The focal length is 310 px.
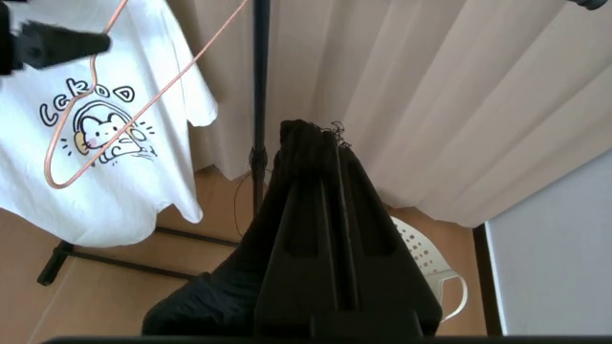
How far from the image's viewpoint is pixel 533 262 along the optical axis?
1.122 metres

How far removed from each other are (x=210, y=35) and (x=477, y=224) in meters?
1.377

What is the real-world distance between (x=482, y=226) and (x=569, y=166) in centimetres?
51.0

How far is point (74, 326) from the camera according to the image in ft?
3.453

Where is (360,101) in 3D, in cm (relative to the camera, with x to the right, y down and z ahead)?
(16.1, -20.7, 91.1)

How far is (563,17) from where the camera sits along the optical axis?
0.632m

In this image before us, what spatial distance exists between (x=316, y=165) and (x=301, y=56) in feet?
2.608

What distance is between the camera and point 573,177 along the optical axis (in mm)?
1035

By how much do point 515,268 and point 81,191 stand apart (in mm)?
1440

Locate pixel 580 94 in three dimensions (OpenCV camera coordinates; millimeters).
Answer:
(695, -198, 779)

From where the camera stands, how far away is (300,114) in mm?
1055

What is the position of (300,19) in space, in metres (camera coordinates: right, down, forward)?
(-0.009, -0.367, 0.745)

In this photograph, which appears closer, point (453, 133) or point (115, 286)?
point (453, 133)

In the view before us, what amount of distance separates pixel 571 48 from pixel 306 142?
2.821 feet

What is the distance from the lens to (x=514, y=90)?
80.1 centimetres

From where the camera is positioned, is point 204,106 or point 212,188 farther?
point 212,188

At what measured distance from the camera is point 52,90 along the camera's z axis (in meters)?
0.514

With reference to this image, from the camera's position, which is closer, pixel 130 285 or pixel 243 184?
pixel 130 285

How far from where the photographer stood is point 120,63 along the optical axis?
541 mm

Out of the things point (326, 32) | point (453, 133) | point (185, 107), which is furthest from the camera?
point (453, 133)

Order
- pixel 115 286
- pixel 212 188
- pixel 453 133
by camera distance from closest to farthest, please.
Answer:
pixel 453 133, pixel 115 286, pixel 212 188

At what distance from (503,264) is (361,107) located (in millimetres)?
918

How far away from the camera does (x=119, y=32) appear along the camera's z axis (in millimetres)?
507
